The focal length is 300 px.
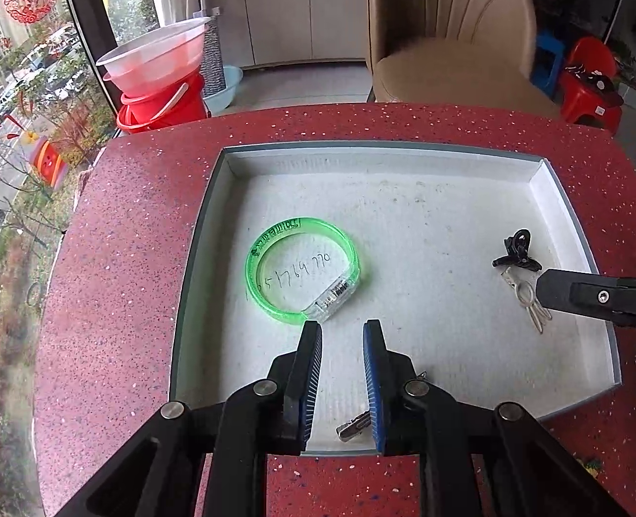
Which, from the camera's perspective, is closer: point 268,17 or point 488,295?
point 488,295

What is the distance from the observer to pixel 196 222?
0.643ft

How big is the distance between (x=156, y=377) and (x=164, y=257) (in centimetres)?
9.6

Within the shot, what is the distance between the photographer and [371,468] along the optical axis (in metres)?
0.149

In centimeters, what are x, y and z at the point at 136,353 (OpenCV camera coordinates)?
(-13.6, 7.0, 18.9)

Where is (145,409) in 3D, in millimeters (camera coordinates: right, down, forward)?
(-123, 105, 169)

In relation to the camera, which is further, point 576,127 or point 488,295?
point 576,127

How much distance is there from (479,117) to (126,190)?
40.5cm

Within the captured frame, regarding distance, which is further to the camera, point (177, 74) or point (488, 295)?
point (177, 74)

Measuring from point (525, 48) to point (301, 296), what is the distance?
915 millimetres

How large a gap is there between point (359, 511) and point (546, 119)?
484 millimetres

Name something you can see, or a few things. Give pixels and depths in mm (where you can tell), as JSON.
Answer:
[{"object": "shallow grey tray", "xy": [582, 230]}, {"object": "small silver clip", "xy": [354, 425], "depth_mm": 152}, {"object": "silver ring clip", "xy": [528, 299]}, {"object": "tan chair", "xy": [449, 22], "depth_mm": 659}, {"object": "green bangle", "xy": [261, 255]}]

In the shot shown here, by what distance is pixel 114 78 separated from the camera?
641mm

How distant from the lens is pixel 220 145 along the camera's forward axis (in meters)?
0.289

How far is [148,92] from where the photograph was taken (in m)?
0.722

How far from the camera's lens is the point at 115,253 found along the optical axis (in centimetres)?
23.1

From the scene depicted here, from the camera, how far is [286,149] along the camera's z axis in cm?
23.2

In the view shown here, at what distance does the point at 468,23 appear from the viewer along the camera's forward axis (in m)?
0.638
